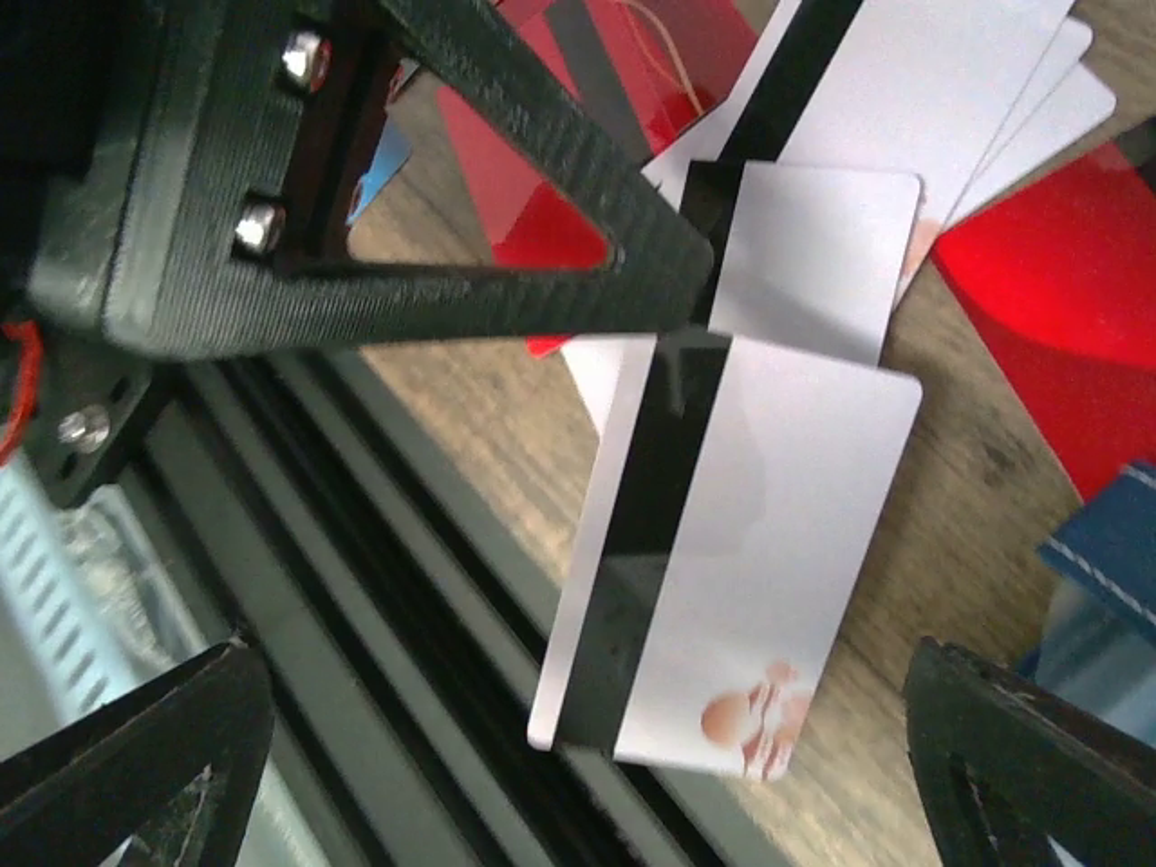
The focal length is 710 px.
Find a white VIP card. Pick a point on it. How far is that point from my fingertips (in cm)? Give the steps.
Where the fingertips would meet: pixel (586, 687), depth ≈ 9.5 cm
White VIP card: pixel (741, 483), depth ≈ 12.9 cm
Forward = object depth - fingertip depth = 12.9 - 9.5 = 3.4 cm
Right of the fingertips ≈ 2.9 cm
Down from the fingertips ≈ -2.5 cm
Straight-line distance = √(forward² + right² + down²) = √(3.4² + 2.9² + (-2.5)²) = 5.1 cm
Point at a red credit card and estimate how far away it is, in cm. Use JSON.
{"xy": [1050, 271], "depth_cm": 13.1}
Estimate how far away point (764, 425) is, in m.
0.126
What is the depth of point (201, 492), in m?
0.222
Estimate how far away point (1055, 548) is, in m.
0.115
